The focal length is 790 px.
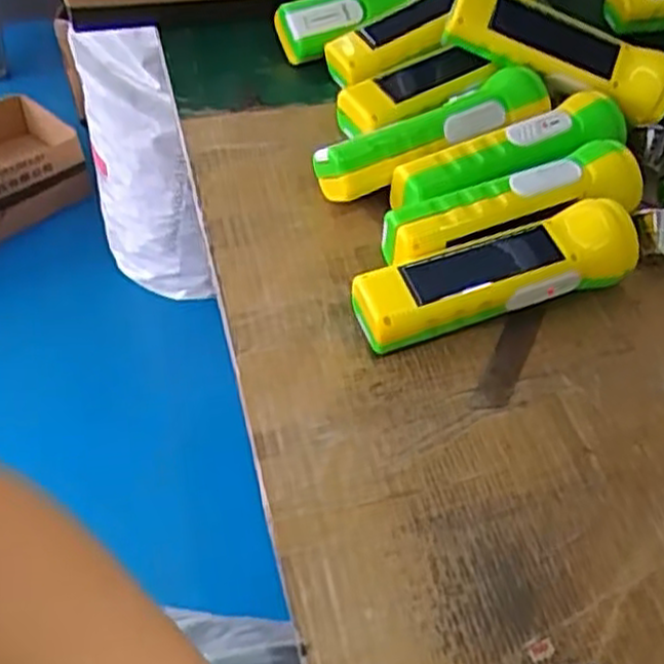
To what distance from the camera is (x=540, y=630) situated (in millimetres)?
349

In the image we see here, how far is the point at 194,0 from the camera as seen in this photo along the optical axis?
0.618m

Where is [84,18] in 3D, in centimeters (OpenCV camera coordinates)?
(-18.1, -23.0, 58.8)

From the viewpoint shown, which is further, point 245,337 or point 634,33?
point 634,33

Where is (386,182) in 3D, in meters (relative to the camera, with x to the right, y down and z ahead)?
(0.034, -0.094, 0.492)

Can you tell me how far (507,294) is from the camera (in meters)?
0.427

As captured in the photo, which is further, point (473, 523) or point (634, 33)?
point (634, 33)

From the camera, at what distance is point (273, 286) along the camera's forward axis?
460 millimetres

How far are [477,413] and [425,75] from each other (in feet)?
0.871

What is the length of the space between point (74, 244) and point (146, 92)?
345 mm

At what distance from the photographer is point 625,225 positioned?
1.455 ft

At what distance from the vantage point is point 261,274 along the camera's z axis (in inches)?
18.28

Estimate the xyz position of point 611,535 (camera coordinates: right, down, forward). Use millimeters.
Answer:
(136, 99, 377)

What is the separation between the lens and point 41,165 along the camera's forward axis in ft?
4.343

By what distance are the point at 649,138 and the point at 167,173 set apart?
2.693ft

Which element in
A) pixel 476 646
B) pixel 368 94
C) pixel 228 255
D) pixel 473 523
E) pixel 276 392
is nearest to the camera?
pixel 476 646

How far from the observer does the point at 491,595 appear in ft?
1.178

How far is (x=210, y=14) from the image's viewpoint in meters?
0.631

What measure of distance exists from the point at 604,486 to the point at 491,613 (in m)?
0.090

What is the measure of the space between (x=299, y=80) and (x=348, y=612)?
0.417 m

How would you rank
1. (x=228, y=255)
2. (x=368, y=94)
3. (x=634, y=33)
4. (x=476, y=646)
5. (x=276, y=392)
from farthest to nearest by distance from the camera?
(x=634, y=33) > (x=368, y=94) > (x=228, y=255) > (x=276, y=392) > (x=476, y=646)

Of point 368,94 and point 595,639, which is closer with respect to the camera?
point 595,639

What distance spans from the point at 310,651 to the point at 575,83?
418 millimetres
